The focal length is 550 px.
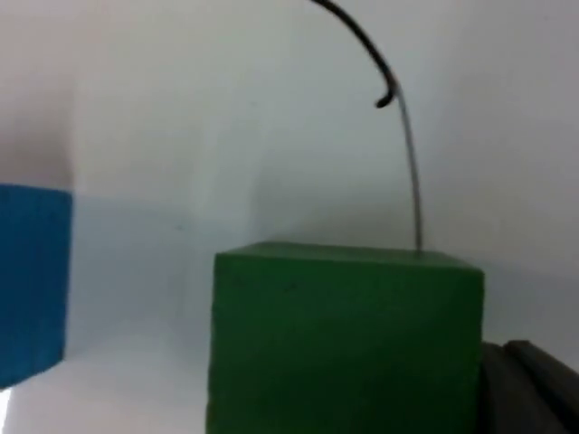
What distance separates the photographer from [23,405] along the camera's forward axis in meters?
0.17

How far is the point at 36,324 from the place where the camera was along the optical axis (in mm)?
150

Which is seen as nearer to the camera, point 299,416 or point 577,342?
point 299,416

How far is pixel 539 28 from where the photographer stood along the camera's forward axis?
5.85 inches

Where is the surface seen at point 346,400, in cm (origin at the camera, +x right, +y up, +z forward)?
(1.1, -3.1, 10.1)

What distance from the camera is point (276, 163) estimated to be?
0.516ft

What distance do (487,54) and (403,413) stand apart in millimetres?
101

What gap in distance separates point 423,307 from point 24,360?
106mm

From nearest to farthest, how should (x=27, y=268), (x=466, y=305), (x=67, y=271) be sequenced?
(x=466, y=305)
(x=27, y=268)
(x=67, y=271)

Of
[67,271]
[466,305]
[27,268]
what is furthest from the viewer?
[67,271]

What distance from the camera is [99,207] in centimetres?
16.4

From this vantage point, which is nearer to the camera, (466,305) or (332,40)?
(466,305)

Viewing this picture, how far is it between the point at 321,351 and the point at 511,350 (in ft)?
0.13

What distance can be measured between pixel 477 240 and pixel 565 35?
0.06 meters

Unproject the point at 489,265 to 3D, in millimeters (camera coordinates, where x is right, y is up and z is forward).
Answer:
(54, -9, 150)

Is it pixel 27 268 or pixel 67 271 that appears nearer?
pixel 27 268

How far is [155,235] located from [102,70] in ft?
0.17

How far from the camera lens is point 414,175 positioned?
152 millimetres

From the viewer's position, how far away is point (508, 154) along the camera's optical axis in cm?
14.9

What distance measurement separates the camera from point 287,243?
6.05 inches

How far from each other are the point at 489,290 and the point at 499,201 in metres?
0.02

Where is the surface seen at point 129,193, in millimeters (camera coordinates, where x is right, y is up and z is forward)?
(-47, 12, 163)

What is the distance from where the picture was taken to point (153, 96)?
0.531ft
